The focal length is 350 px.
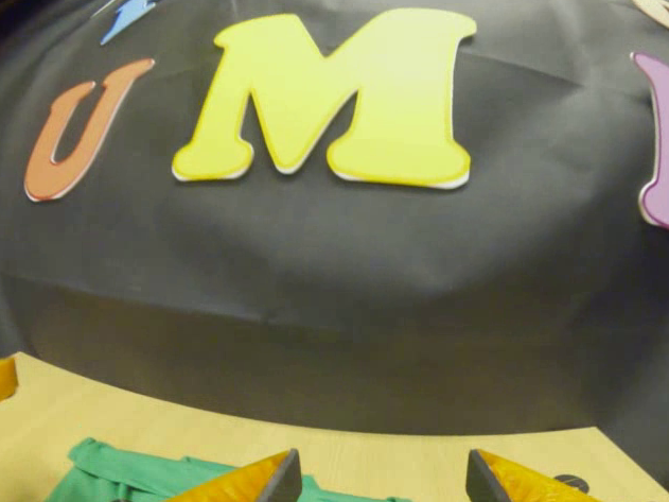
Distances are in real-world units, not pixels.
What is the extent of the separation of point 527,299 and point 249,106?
413mm

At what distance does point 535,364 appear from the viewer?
1.105 ft

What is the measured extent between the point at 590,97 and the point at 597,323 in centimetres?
32.6

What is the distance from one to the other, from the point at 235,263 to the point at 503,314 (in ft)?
0.98

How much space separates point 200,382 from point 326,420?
0.585ft

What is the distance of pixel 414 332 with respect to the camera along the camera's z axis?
34.5cm

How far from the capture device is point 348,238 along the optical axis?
13.67 inches

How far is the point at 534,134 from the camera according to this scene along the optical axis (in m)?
0.31

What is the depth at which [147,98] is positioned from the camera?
0.42 m

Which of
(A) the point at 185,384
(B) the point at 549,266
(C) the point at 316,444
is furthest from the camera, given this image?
(A) the point at 185,384

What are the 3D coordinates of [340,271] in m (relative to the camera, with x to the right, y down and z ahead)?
(0.006, 0.023, 0.346)

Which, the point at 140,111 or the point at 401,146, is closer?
the point at 401,146

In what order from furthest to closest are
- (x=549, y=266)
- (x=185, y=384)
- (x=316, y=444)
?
(x=185, y=384), (x=316, y=444), (x=549, y=266)

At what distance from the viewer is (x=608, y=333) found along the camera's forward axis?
31.2cm

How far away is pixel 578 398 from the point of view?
1.125 ft

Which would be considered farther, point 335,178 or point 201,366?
point 201,366

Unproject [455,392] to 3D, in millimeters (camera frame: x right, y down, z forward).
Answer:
(144, 191, 360)

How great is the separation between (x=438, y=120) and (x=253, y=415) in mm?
472

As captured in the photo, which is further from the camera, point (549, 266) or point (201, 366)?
point (201, 366)

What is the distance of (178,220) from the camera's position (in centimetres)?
38.1

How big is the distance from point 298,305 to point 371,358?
10.5 centimetres

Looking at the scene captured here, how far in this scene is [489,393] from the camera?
0.36 m

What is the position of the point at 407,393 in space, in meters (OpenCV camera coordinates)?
(0.085, 0.192, 0.368)
